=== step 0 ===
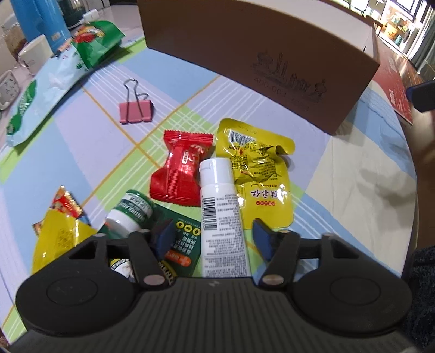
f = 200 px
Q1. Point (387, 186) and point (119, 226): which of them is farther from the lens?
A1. Point (387, 186)

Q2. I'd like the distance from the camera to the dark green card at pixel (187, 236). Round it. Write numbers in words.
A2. Seventeen centimetres

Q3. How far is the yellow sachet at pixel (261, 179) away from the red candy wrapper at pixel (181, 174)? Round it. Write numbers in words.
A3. Seven centimetres

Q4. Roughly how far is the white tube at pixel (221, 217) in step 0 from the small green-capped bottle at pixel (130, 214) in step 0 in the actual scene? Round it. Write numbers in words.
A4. Seven centimetres

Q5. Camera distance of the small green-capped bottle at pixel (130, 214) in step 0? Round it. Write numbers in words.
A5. Fourteen centimetres

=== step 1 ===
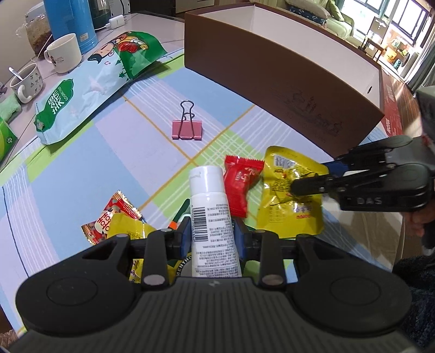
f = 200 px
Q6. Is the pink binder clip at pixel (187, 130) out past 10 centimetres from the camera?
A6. Yes

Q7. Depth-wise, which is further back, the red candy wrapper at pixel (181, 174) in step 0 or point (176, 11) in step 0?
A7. Point (176, 11) in step 0

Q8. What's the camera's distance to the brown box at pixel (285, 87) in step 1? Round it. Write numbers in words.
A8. Twenty-six centimetres

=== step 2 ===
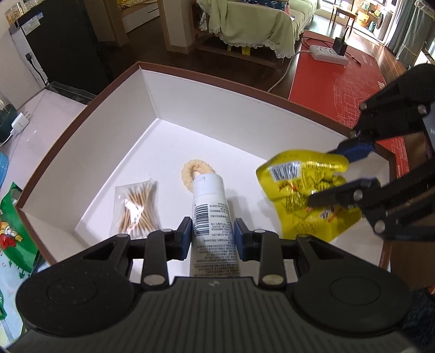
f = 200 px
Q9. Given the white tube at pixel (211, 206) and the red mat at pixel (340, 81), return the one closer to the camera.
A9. The white tube

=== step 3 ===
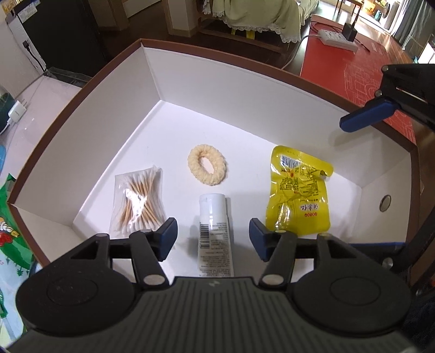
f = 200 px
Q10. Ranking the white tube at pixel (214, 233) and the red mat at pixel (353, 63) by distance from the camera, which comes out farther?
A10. The red mat

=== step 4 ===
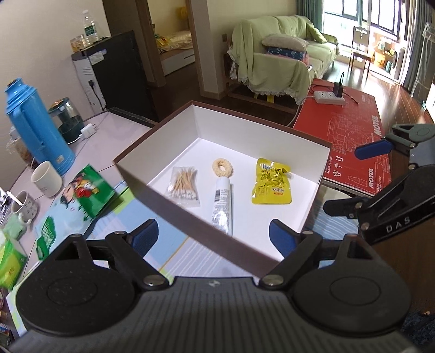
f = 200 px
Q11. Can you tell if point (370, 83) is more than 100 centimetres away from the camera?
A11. Yes

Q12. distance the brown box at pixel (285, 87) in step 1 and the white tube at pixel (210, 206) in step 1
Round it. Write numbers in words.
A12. Twenty-one centimetres

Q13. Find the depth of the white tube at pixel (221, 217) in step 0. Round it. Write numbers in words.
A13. Fifteen centimetres

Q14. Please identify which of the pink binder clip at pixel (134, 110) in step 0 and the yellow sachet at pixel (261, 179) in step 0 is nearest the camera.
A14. The yellow sachet

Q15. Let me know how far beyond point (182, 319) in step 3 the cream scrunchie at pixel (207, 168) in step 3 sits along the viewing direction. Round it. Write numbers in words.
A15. Twenty-one centimetres

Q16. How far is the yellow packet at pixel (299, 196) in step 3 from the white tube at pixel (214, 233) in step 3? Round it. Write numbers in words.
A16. Eleven centimetres

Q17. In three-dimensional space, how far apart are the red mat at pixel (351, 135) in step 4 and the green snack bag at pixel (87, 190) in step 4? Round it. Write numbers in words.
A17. Eighty-six centimetres

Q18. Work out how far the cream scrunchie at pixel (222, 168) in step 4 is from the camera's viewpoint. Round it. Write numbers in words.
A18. Forty-seven centimetres

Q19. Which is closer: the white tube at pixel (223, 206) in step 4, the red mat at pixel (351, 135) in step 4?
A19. The white tube

